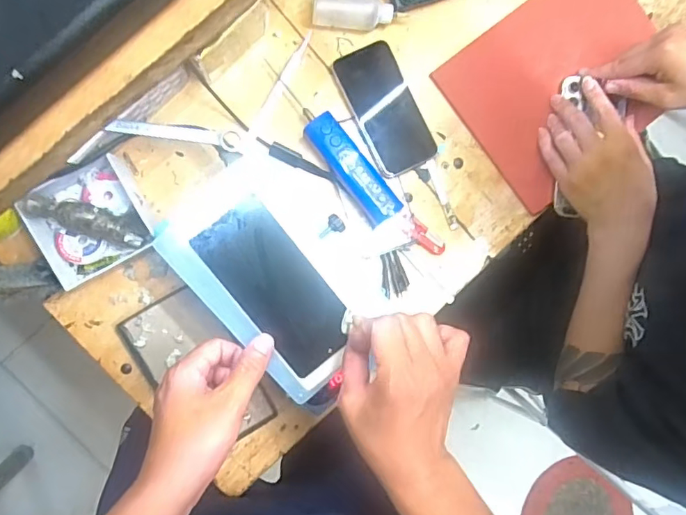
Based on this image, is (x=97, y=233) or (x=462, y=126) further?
(x=462, y=126)

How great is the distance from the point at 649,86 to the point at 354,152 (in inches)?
12.31

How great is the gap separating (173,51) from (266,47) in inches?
16.08

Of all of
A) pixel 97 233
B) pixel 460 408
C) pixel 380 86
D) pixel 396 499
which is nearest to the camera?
pixel 396 499

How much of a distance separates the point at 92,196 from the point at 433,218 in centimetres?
36.3

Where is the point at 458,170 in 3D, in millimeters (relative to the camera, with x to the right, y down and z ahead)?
(131, -99, 583)

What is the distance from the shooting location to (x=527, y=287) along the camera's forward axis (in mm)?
760

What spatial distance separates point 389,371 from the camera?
36.4 centimetres

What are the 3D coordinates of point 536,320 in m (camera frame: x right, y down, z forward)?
(0.287, 0.093, 0.758)

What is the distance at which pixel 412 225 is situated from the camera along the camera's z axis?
57.8 cm

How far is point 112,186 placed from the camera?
532 mm

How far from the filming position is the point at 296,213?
1.781ft

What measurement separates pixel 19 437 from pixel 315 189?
1.162 m

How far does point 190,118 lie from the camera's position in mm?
558

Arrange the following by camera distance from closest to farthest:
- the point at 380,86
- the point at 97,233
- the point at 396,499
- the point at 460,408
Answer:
the point at 396,499, the point at 97,233, the point at 380,86, the point at 460,408

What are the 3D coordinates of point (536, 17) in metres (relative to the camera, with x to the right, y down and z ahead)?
(0.219, -0.273, 0.581)

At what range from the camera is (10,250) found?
1.755 ft

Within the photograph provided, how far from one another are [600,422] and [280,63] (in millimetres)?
504

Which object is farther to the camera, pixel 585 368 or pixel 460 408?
pixel 460 408

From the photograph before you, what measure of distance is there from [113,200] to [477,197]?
1.306ft

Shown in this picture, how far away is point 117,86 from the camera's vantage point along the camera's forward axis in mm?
165

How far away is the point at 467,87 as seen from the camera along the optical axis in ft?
1.907

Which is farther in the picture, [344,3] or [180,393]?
[344,3]
